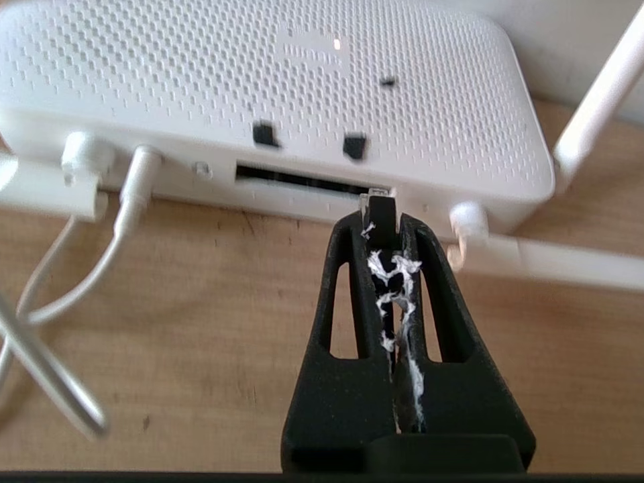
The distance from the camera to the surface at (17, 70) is 5.4in.
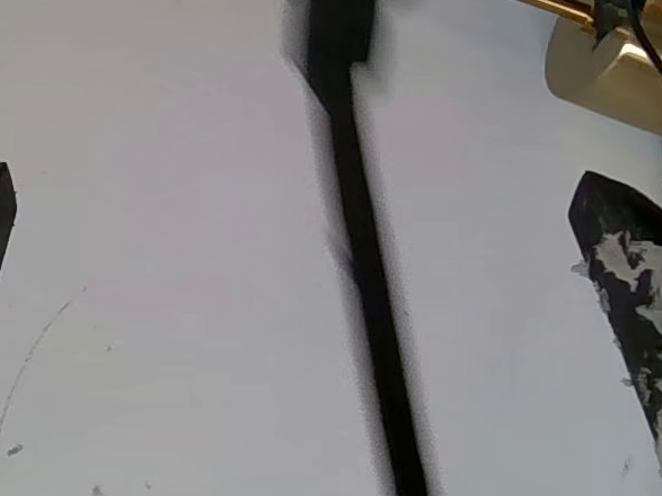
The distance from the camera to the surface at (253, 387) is 17.4in.
